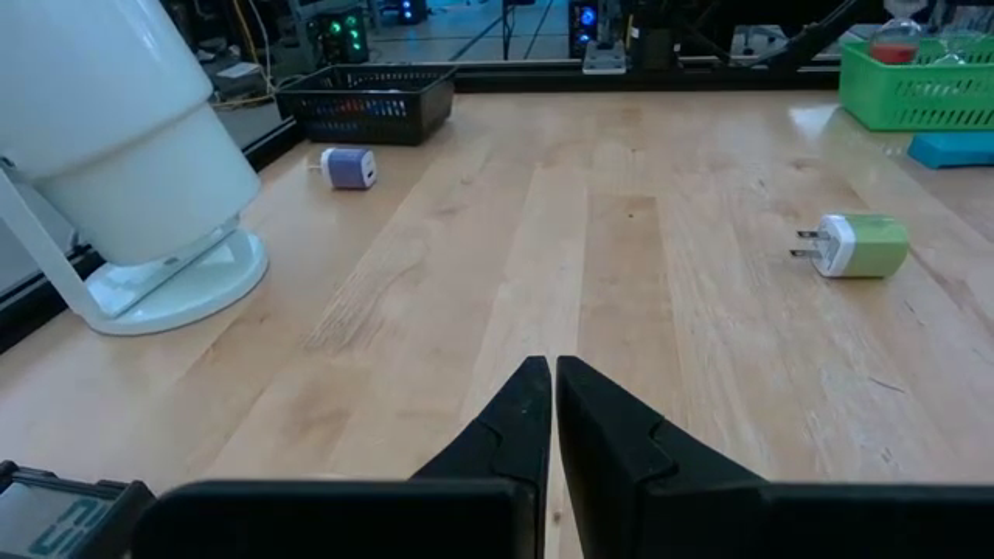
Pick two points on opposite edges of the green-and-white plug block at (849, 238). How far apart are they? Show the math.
Physical size ≈ 3.2 cm
Edges: (849, 215), (849, 277)
Apparent size = 277 - 215 = 62 px
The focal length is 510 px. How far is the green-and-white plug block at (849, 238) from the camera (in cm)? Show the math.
Depth = focal length * physical size / apparent size = 510 * 3.2 / 62 = 26.3 cm
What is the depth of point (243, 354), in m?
0.249
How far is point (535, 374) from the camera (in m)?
0.094
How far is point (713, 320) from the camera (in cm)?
24.9
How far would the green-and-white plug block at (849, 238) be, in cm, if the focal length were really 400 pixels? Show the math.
Depth = focal length * physical size / apparent size = 400 * 3.2 / 62 = 20.6 cm
